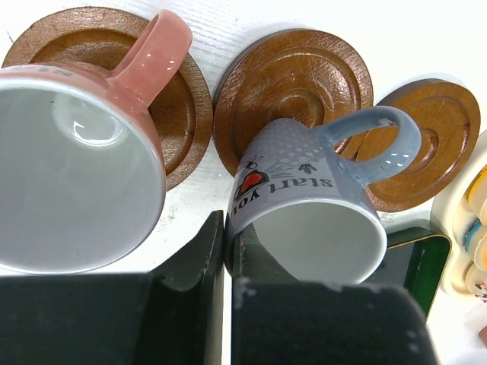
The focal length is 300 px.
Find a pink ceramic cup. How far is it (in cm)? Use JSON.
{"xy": [84, 176], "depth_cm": 14.5}
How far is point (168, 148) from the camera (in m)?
0.183
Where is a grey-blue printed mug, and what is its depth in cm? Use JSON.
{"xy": [303, 199], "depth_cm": 10.5}
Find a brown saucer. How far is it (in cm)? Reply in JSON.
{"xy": [303, 75], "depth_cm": 18.0}
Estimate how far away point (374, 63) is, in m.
0.195
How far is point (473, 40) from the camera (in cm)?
20.3
